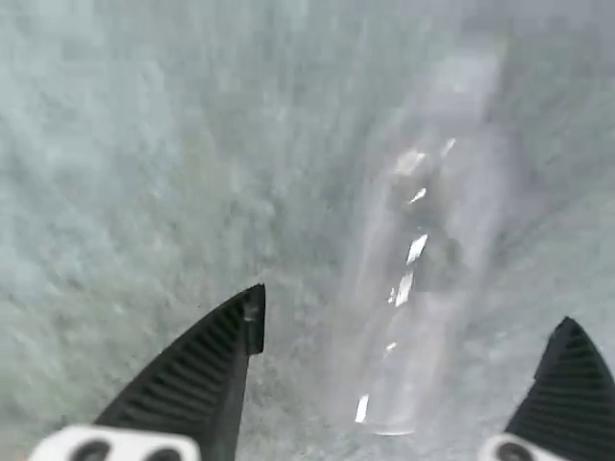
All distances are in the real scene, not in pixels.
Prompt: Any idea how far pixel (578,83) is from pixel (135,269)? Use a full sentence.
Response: The actual distance between pixel (578,83) and pixel (135,269) is close to 15.2 centimeters.

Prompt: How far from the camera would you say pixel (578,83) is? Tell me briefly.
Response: The range from the camera to pixel (578,83) is 12.5 centimeters.

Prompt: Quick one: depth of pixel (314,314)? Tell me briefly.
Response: The distance from the camera to pixel (314,314) is 15.9 centimeters.

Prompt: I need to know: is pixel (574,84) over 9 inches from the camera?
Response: no

